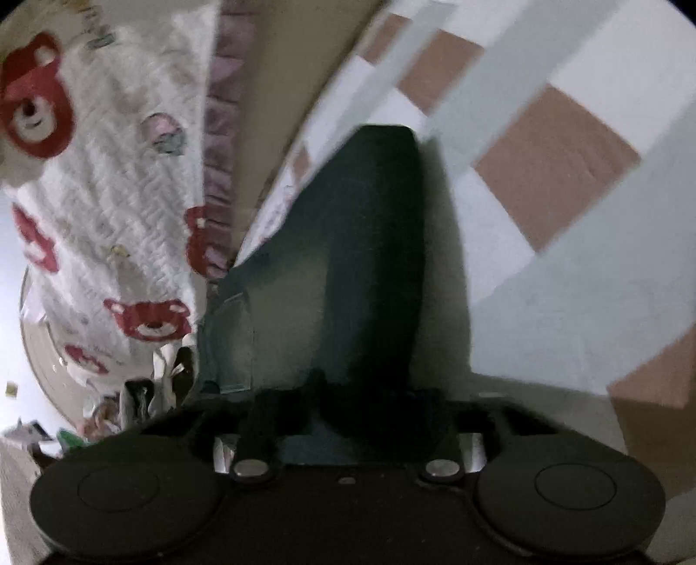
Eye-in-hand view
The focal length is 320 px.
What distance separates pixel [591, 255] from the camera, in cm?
approximately 10.0 cm
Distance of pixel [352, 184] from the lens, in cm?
approximately 16.9 cm
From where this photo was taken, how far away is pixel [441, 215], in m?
approximately 0.173 m
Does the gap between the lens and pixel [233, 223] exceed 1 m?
no
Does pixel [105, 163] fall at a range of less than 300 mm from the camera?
no
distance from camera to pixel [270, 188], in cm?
approximately 48.5 cm
